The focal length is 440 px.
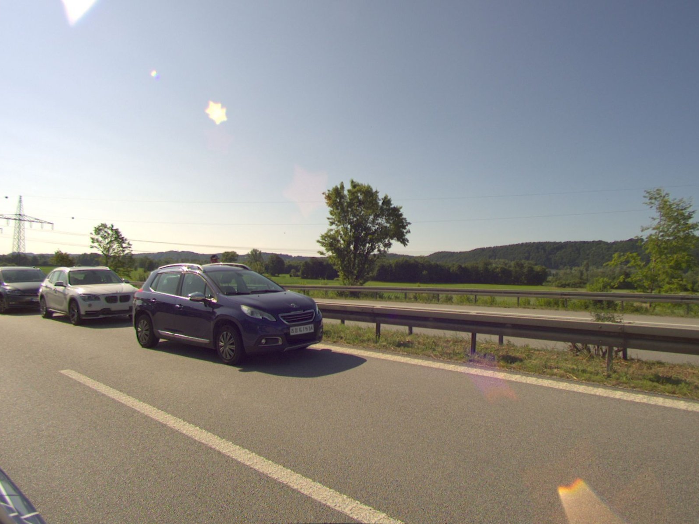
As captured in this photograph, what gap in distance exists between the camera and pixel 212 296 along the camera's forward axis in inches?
269

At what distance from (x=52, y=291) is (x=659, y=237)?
24.0 metres

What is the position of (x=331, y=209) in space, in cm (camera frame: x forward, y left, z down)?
(3286, 136, -387)

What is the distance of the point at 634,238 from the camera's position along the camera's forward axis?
20.7m

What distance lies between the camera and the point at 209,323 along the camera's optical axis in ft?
22.2

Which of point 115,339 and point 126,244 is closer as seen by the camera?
point 115,339

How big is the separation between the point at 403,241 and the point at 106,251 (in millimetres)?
52145

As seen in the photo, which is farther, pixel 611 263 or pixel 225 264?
pixel 611 263

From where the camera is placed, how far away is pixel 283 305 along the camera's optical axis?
22.0ft

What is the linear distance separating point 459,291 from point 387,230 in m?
11.1

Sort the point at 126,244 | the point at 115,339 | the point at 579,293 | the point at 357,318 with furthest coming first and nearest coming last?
the point at 126,244 → the point at 579,293 → the point at 115,339 → the point at 357,318

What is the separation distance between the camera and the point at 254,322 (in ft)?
20.6

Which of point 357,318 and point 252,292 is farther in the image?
point 357,318

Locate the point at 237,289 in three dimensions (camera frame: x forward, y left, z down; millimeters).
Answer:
(8527, 2220, 527)

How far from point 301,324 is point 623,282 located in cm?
1997

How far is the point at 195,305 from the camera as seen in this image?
23.2 ft

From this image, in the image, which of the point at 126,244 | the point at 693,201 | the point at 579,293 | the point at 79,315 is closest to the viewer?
the point at 79,315

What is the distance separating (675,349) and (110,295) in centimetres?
1209

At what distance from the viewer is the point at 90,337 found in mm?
9680

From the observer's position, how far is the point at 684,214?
19598mm

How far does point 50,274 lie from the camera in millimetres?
13547

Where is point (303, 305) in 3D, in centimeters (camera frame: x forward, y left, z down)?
(708, 75, 68)

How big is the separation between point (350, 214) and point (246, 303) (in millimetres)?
27750
